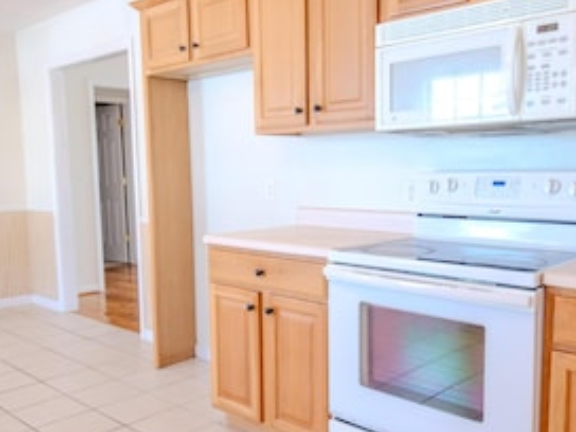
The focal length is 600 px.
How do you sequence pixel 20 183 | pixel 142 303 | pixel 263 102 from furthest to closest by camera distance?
pixel 20 183 → pixel 142 303 → pixel 263 102

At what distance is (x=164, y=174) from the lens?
3.64m

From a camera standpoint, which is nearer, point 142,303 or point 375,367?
point 375,367

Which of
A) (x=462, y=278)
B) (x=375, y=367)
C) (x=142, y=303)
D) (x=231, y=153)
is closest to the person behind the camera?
(x=462, y=278)

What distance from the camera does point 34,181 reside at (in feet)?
18.1

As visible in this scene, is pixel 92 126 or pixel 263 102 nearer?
pixel 263 102

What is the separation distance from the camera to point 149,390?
11.1 feet

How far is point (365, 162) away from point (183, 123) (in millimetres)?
1377

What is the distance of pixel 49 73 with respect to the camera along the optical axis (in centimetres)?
508

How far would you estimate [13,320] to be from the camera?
5.04 metres

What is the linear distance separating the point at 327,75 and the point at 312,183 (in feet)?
2.30

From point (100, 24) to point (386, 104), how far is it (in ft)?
9.61

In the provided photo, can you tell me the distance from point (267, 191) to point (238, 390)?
1145 mm

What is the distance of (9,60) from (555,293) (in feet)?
17.2

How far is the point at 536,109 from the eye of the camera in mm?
1859

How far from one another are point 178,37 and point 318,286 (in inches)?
65.6

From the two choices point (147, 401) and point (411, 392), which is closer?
point (411, 392)

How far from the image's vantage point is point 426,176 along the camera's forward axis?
247 centimetres

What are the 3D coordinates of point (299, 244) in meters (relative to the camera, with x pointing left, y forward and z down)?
(-0.05, 2.43, 0.12)

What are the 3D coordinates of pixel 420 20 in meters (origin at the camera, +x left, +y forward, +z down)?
(-0.48, 2.15, -0.70)

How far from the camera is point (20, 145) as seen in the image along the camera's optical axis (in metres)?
5.58

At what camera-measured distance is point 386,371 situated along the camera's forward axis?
6.93ft

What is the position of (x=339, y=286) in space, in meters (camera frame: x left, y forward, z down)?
(-0.19, 2.19, 0.26)
